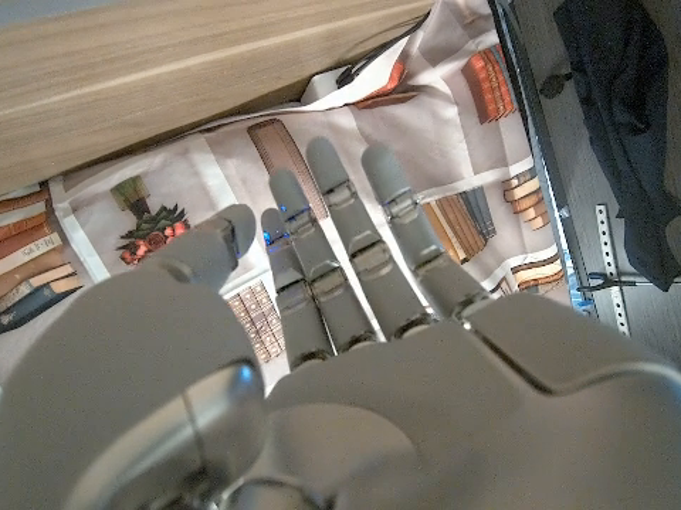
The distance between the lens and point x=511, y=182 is 24 inches.
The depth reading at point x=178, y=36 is 11 inches.
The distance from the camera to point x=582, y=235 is 85 inches.
